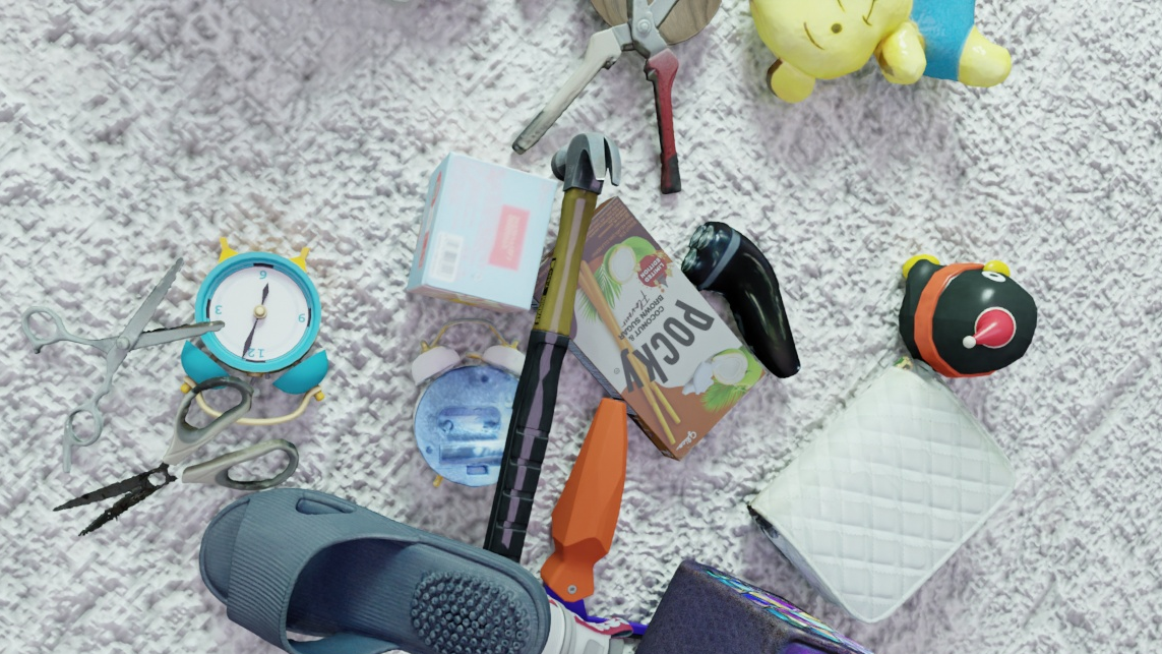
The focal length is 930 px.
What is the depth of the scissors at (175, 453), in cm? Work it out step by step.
Opposite edges: (81, 533), (250, 384)
True size across the line of sight ≈ 15.4 cm
Size in pixels = sqrt((250 - 81)^2 + (533 - 384)^2) = 225 px
Depth = focal length * true size / size in pixels = 930 * 15.4 / 225 = 63.7 cm
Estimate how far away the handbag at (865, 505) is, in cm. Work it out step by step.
Opposite edges: (965, 406), (799, 571)
True size across the line of sight ≈ 19.4 cm
Size in pixels = sqrt((965 - 799)^2 + (571 - 406)^2) = 234 px
Depth = focal length * true size / size in pixels = 930 * 19.4 / 234 = 77.1 cm
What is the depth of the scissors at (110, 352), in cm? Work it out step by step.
Opposite edges: (21, 319), (181, 266)
True size across the line of sight ≈ 11.4 cm
Size in pixels = sqrt((181 - 21)^2 + (319 - 266)^2) = 169 px
Depth = focal length * true size / size in pixels = 930 * 11.4 / 169 = 62.7 cm
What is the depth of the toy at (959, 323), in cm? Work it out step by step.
Opposite edges: (899, 316), (1037, 316)
True size across the line of sight ≈ 11.3 cm
Size in pixels = 1037 - 899 = 138 px
Depth = focal length * true size / size in pixels = 930 * 11.3 / 138 = 76.2 cm
